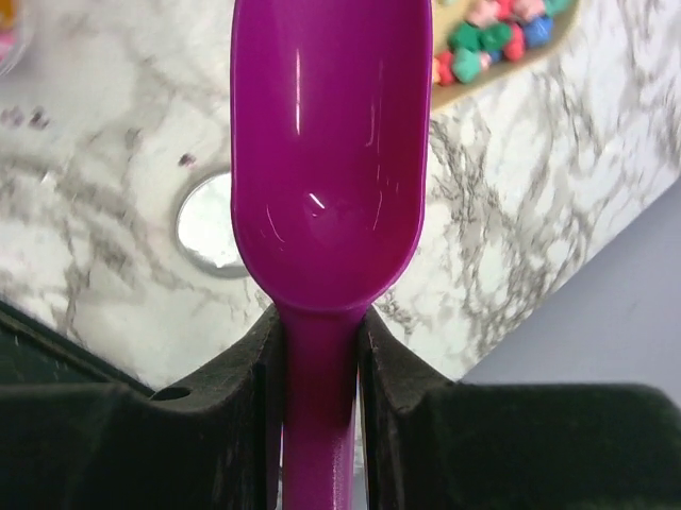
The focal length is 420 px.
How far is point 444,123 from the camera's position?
0.360 m

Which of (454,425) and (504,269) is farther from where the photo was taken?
(504,269)

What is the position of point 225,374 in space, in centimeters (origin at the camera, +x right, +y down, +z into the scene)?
(-2.5, 2.4, 8.6)

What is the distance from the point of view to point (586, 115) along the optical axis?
0.449 metres

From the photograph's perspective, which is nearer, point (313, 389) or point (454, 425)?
point (454, 425)

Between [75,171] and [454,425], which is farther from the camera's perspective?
[75,171]

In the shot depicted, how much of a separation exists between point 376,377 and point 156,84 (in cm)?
23.4

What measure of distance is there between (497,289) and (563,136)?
0.190 meters

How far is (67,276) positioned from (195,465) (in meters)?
0.266

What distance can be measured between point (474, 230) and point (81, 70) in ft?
1.192

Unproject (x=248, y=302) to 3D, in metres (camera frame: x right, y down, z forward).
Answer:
(-0.079, 0.037, 0.344)

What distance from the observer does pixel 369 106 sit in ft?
0.400

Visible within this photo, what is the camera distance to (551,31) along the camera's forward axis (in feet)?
1.073

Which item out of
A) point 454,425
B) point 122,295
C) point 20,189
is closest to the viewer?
point 454,425

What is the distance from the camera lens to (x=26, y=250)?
248mm

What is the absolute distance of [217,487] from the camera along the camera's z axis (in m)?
0.060

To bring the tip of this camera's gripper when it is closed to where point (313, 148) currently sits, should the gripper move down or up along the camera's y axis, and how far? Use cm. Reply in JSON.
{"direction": "up", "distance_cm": 5.3}

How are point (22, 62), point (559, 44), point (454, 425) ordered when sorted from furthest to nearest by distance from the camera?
point (559, 44), point (22, 62), point (454, 425)

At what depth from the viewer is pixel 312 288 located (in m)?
0.123

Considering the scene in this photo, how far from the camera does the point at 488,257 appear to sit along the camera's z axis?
1.566ft

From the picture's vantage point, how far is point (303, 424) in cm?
12.6

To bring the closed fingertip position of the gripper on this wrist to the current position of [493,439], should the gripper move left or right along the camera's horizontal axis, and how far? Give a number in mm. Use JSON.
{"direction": "right", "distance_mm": 17}

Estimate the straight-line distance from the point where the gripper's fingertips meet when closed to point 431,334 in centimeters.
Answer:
36.6

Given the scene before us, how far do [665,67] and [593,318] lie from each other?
0.320 meters

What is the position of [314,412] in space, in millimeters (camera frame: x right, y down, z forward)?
(-9, 47, 126)

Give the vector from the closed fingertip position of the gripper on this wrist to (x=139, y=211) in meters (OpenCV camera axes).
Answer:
(-0.127, -0.049, 0.121)

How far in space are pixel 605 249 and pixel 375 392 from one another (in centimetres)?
67.4
